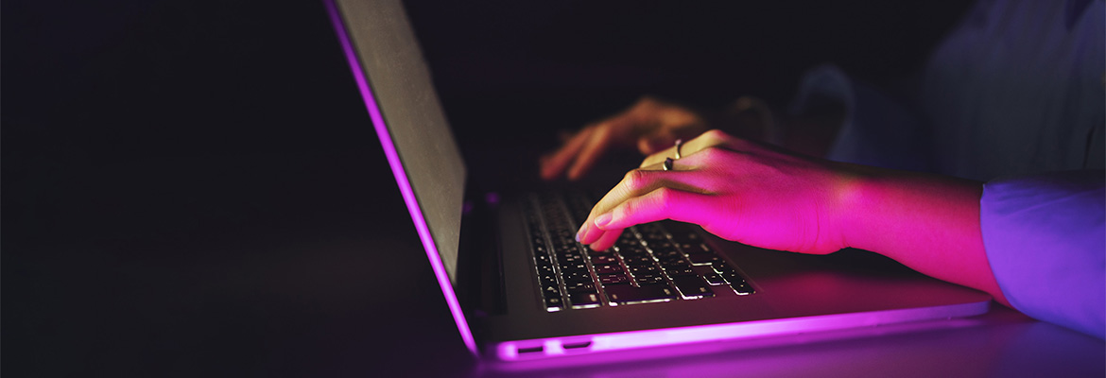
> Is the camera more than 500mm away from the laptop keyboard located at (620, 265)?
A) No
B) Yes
A
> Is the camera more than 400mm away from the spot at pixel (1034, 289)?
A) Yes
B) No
B
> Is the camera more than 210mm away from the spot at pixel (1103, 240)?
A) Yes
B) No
A
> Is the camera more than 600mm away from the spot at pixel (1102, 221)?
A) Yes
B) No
B
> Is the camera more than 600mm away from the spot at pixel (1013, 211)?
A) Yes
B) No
B
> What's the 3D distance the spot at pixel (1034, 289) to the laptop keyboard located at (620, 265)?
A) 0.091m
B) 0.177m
B
